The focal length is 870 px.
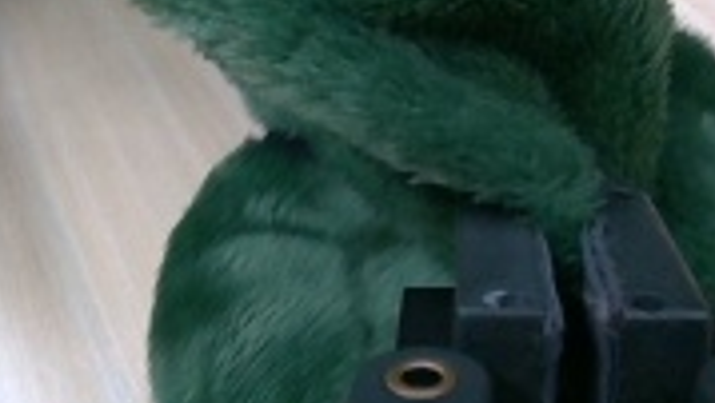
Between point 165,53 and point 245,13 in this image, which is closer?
point 245,13

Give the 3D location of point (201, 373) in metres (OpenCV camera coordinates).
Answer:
(-0.022, 0.025, 0.129)

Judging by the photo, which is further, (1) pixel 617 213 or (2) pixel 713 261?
(2) pixel 713 261

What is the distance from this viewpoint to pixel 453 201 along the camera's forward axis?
101mm

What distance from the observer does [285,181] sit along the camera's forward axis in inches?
5.24

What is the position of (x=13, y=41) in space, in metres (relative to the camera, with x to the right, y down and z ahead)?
(-0.117, -0.055, 0.313)

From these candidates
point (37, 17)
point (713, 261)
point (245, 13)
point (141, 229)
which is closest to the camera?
point (245, 13)

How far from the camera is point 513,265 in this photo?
3.25 inches

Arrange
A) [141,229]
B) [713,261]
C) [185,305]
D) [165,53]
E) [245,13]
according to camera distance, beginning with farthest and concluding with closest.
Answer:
1. [165,53]
2. [141,229]
3. [185,305]
4. [713,261]
5. [245,13]

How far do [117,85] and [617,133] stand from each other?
0.210m

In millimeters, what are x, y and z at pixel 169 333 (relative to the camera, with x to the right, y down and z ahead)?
(-28, 20, 138)

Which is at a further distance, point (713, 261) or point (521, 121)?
point (713, 261)

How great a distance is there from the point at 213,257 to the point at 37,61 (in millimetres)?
195

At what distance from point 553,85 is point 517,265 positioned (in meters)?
0.031

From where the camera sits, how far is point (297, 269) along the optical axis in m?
0.127

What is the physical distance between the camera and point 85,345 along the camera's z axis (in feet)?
0.740

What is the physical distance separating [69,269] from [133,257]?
0.017 m

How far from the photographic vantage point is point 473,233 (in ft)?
0.295

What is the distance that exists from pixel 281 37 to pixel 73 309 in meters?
0.163

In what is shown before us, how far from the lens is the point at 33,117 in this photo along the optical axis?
28.5 cm

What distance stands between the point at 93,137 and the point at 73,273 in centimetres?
5.1

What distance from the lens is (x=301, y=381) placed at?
12.2cm

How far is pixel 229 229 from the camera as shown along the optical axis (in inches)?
5.44
